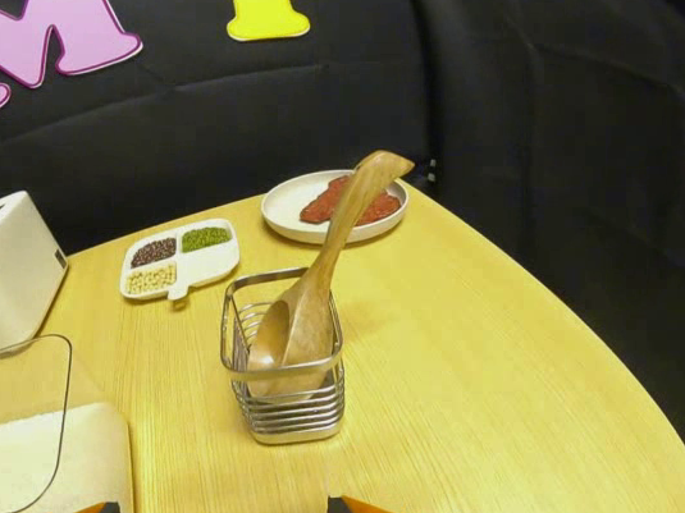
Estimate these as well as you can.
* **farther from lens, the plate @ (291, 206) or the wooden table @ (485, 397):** The plate.
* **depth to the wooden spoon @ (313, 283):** 25.9 cm.
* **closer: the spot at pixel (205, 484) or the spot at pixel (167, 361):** The spot at pixel (205, 484).
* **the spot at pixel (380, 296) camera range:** 41.3 cm.
